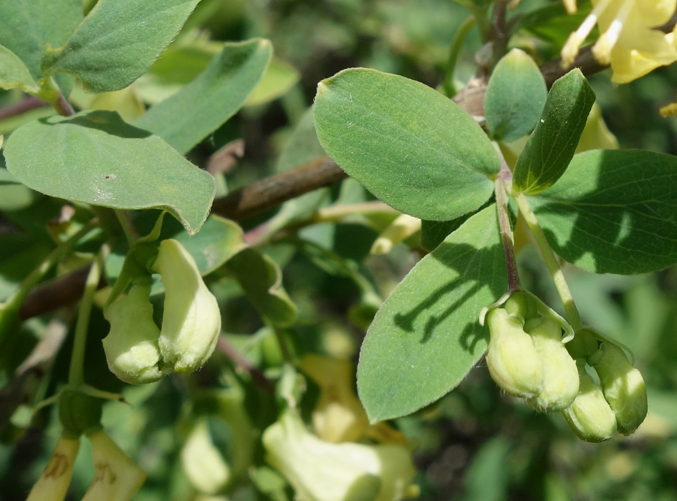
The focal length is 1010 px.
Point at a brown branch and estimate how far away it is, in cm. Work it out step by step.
Position in the image: (280, 189)
Endpoints: (20, 311), (589, 51)
Span in pixels = sqrt((589 - 20)^2 + (311 - 51)^2) = 626 px
True span: about 10.6 cm
Depth = focal length * true span / span in pixels = 1010 * 10.6 / 626 = 17.1 cm
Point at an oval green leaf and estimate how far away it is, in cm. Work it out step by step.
Position in the image: (432, 322)
Endpoints: (372, 419), (495, 208)
Span in pixels = sqrt((495 - 372)^2 + (419 - 208)^2) = 244 px
True span: about 3.3 cm
Depth = focal length * true span / span in pixels = 1010 * 3.3 / 244 = 13.7 cm
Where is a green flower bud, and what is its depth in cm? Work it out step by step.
Position in the image: (185, 310)
Endpoints: (175, 240), (192, 370)
Span in pixels = sqrt((192 - 175)^2 + (370 - 240)^2) = 131 px
True span: about 1.8 cm
Depth = focal length * true span / span in pixels = 1010 * 1.8 / 131 = 13.9 cm
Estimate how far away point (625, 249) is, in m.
0.139
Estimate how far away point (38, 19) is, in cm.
14.9
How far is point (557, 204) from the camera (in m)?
0.144
